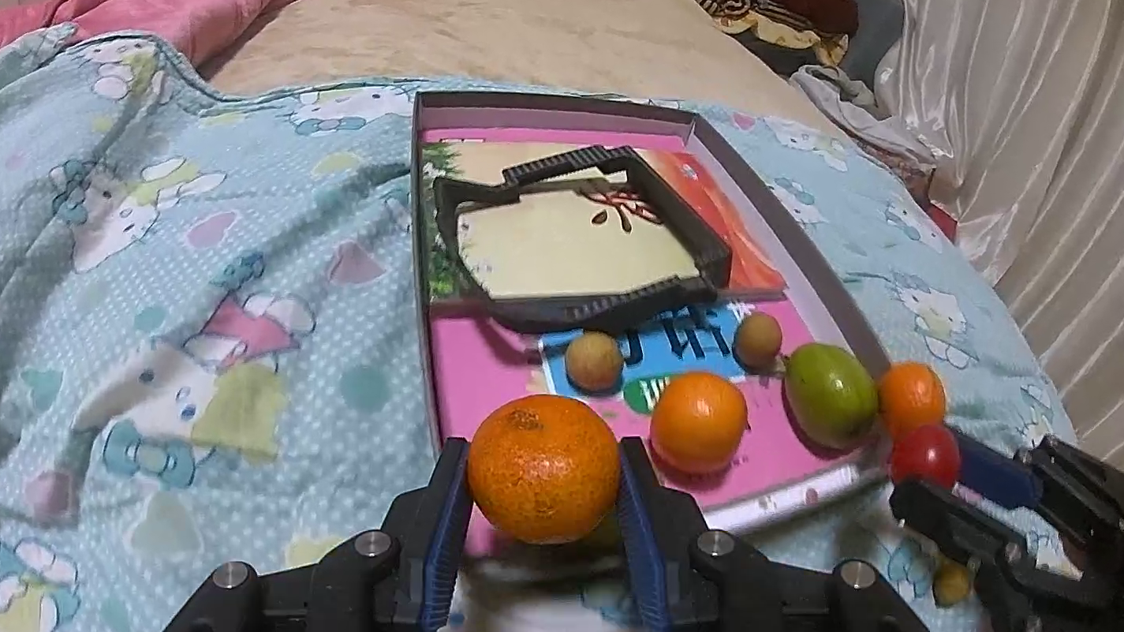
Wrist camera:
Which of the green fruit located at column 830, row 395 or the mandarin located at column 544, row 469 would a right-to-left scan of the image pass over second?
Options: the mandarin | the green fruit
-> the mandarin
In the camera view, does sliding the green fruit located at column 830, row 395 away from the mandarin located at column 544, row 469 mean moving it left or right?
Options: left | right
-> right
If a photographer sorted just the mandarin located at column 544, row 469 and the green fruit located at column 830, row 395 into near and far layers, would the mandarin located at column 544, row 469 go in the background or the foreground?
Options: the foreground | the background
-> the foreground
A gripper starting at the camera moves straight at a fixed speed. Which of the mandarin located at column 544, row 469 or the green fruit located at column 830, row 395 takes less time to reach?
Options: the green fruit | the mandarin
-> the mandarin
